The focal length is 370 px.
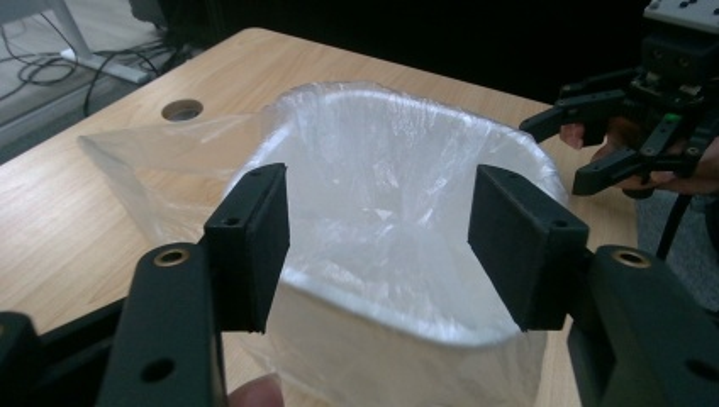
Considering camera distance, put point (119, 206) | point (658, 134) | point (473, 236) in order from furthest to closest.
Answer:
1. point (119, 206)
2. point (658, 134)
3. point (473, 236)

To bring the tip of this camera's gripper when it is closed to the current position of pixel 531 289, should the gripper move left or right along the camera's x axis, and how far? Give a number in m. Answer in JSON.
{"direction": "right", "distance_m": 0.032}

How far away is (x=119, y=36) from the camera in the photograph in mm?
1833

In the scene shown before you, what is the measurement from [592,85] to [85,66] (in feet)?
6.601

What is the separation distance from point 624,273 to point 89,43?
7.630 feet

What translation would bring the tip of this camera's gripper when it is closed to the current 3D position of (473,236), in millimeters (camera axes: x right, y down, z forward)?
(30, 15, 3)

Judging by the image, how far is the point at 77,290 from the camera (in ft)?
0.926

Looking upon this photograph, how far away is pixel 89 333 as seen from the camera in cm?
6.8

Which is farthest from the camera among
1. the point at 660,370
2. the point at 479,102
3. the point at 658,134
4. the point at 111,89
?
the point at 111,89

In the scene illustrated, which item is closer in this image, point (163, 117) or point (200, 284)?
point (200, 284)

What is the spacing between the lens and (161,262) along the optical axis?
7.3cm

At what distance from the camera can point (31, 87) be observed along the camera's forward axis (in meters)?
1.521

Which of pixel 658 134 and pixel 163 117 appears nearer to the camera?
pixel 658 134

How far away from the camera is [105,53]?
5.569 ft

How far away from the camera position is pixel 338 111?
18.8 centimetres

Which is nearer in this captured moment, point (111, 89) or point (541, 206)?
point (541, 206)

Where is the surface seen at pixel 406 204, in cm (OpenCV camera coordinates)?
(2.3, 0.0, 18.4)

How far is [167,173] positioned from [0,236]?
0.458ft

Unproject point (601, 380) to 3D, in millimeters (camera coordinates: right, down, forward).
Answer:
(43, 31, 64)

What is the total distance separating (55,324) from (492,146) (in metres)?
0.319

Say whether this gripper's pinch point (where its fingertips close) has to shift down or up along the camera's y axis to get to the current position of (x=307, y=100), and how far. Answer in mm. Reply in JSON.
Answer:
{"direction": "up", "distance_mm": 46}

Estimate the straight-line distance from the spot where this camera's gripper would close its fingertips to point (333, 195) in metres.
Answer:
0.075

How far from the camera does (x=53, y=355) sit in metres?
0.064

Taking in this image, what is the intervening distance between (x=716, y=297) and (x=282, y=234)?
141.7 centimetres

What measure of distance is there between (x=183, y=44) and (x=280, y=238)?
1.985 meters

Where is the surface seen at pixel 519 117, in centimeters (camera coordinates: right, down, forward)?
(20.7, -11.1, 47.3)

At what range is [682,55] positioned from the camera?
0.862 feet
